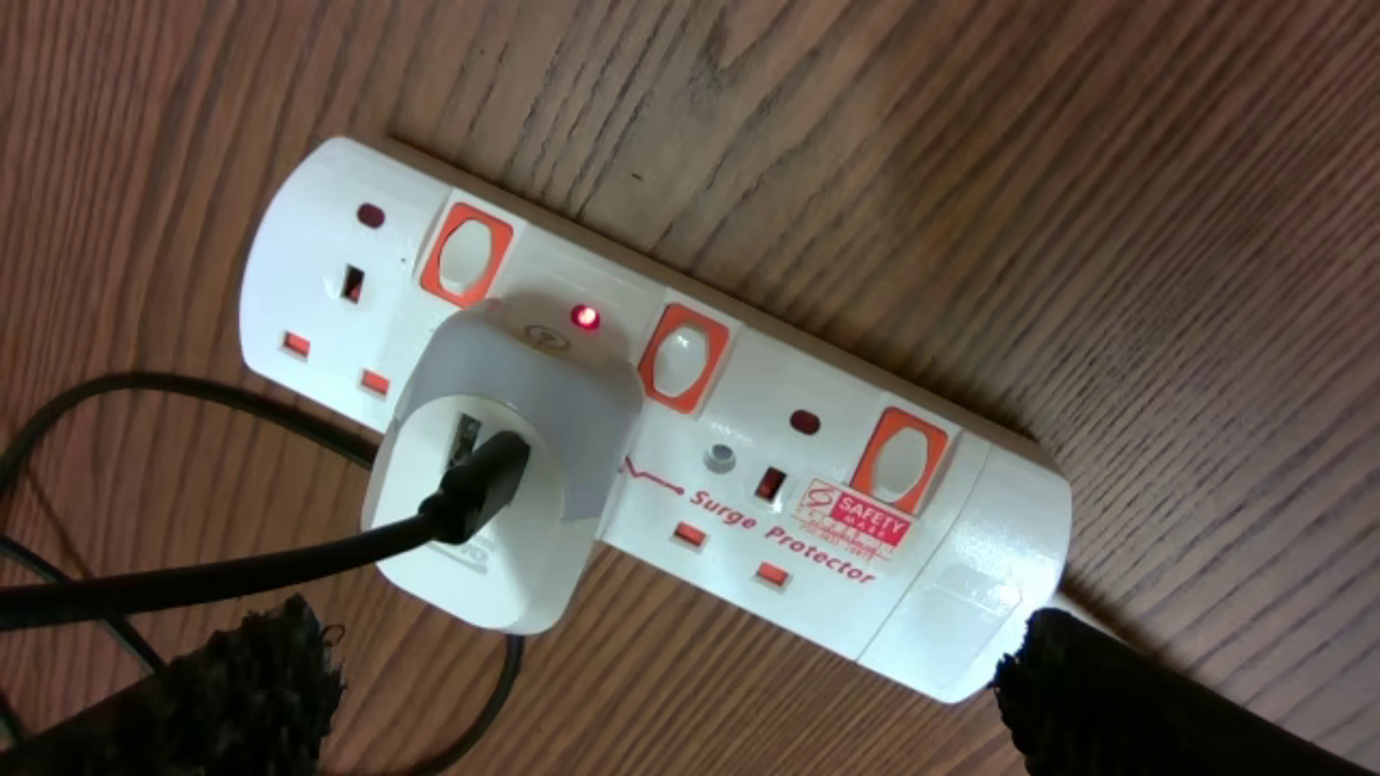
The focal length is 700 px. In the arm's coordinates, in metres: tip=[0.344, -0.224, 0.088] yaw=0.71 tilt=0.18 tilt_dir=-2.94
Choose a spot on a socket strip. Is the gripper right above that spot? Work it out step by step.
Socket strip: pixel (822, 494)
Going straight down, the gripper lands at: (731, 442)
Gap right in the image: about 0.021 m
Gap up in the image: about -0.011 m
Image right, in the arm's axes = (cos(yaw), sin(yaw)) = (cos(0.71), sin(0.71)) = (0.758, 0.652)
Image up, in the arm's axes = (-sin(yaw), cos(yaw)) = (-0.652, 0.758)
Move = gap right * image right + gap up * image up = 0.021 * (0.758, 0.652) + (-0.011) * (-0.652, 0.758) = (0.023, 0.005) m
Goal = tip + move = (0.344, -0.224) + (0.023, 0.005) = (0.367, -0.219) m
Length of the move = sqrt(0.023^2 + 0.005^2) = 0.024 m
Lined up (within 0.02 m)? 0.024 >= 0.02, so no
